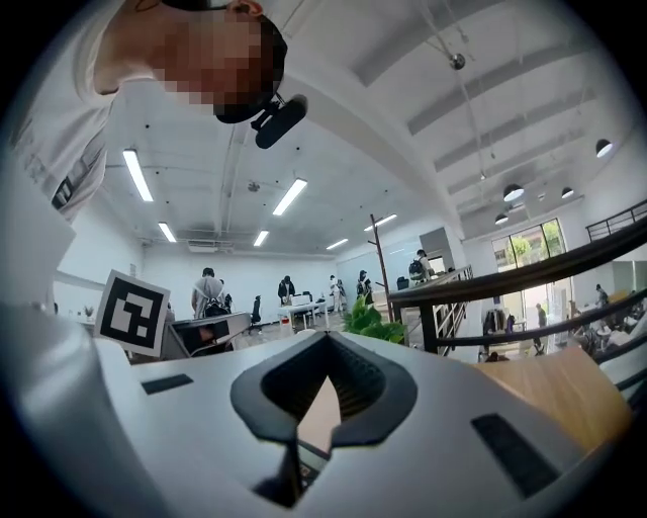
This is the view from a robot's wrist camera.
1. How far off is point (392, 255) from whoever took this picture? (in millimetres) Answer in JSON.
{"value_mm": 5649}
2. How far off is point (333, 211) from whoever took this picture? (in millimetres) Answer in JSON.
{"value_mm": 5344}
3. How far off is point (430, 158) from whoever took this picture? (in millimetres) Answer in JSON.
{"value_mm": 3100}
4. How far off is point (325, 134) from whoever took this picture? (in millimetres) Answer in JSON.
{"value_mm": 2366}
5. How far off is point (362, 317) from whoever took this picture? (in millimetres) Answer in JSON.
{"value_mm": 481}
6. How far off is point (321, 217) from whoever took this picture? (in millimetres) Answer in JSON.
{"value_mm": 5589}
